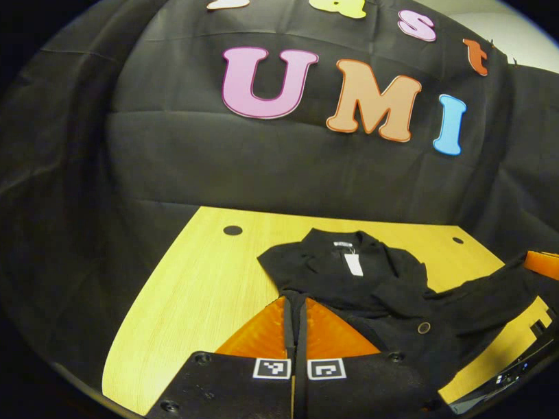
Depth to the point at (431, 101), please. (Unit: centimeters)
The distance between the lens and the point at (431, 101) is 55.0 cm.
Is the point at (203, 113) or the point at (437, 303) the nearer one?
In the depth comparison of the point at (203, 113) and the point at (437, 303), the closer one is the point at (437, 303).
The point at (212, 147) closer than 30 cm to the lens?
No.
